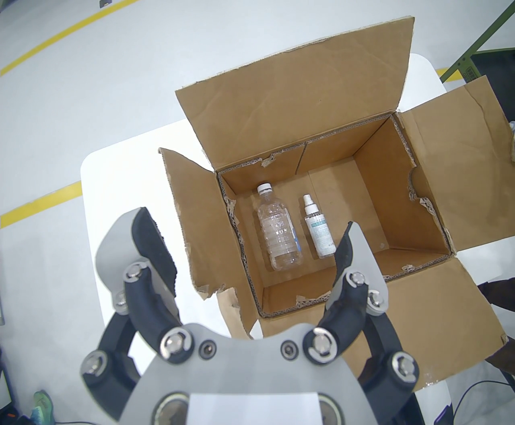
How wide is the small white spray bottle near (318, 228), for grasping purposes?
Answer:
about 3.9 centimetres
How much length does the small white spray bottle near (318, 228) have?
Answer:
about 13.8 centimetres
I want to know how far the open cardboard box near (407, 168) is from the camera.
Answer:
about 29.5 centimetres
